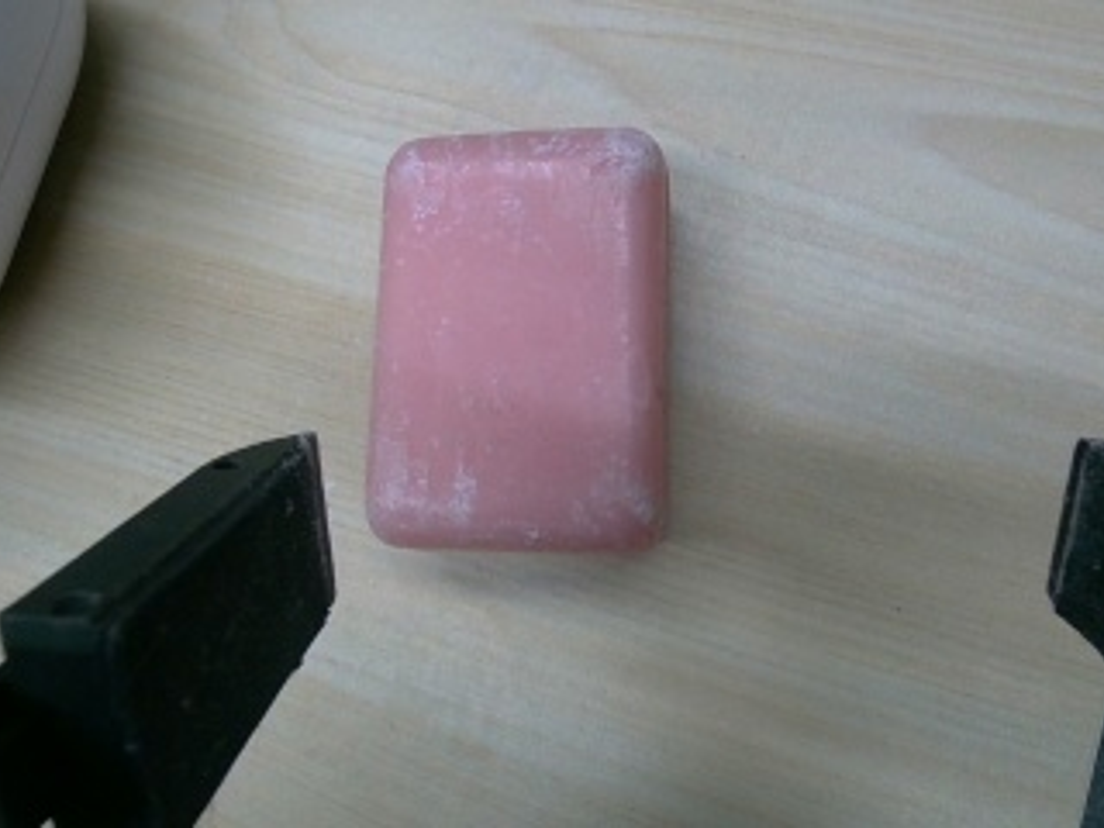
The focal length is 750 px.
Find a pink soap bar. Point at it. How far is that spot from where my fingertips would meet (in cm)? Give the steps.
Where the fingertips would meet: at (679, 457), depth ≈ 11.2 cm
Pink soap bar: at (519, 336), depth ≈ 13.0 cm
Forward = object depth - fingertip depth = 13.0 - 11.2 = 1.8 cm
Right of the fingertips ≈ -2.6 cm
Down from the fingertips ≈ -2.0 cm
Distance = √(forward² + right² + down²) = √(1.8² + (-2.6)² + (-2.0)²) = 3.7 cm
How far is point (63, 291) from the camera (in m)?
0.180
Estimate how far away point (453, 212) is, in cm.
13.5
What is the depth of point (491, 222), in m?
0.133
